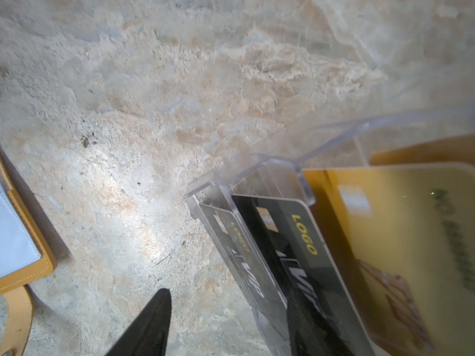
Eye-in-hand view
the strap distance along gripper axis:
3 cm
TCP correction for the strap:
16 cm to the left, 8 cm down
